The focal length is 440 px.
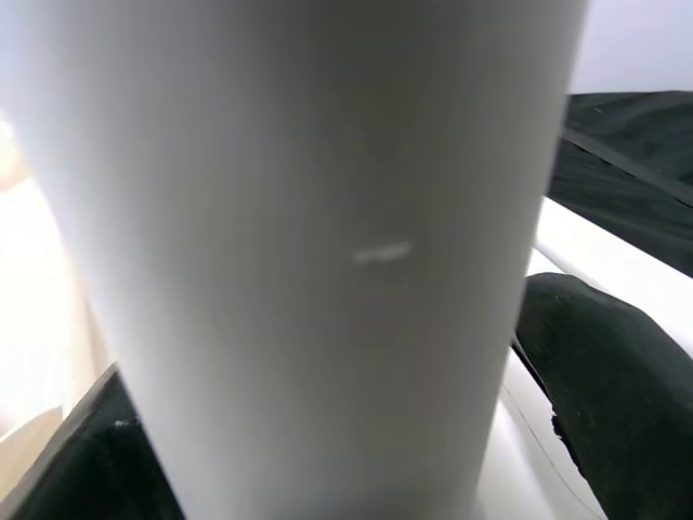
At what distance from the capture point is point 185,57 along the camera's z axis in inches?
1.71

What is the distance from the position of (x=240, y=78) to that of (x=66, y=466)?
0.054 m

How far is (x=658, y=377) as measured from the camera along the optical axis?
5.9 centimetres

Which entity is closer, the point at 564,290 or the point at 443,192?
the point at 443,192

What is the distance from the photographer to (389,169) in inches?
1.93

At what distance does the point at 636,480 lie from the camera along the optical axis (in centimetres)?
6.1

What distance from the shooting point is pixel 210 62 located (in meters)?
0.043

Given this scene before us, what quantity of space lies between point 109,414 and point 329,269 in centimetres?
3.8

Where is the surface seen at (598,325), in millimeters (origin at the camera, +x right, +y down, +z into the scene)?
(40, 12, 69)

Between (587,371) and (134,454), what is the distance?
70 mm

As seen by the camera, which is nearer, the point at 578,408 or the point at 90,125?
the point at 90,125

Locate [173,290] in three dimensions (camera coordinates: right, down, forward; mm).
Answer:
(-21, 5, 53)

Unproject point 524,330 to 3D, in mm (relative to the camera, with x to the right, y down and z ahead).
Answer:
(33, 15, 82)

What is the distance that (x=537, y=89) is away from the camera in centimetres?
6.1

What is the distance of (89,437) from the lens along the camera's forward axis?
59mm

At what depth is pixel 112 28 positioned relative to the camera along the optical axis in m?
0.043

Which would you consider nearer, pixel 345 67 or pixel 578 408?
pixel 345 67

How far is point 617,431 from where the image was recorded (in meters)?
0.063

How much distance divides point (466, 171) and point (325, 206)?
0.018m

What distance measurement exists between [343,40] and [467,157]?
20mm
